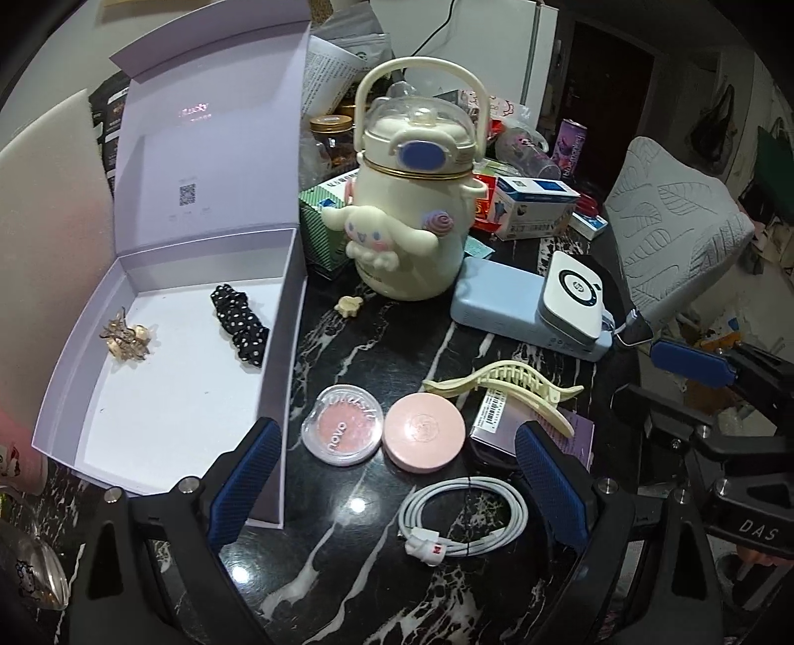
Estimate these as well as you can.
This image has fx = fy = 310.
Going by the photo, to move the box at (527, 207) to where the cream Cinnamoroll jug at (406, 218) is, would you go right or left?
left
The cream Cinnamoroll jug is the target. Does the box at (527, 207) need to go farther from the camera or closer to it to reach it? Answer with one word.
closer
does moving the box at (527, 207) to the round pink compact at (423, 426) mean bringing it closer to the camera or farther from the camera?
closer
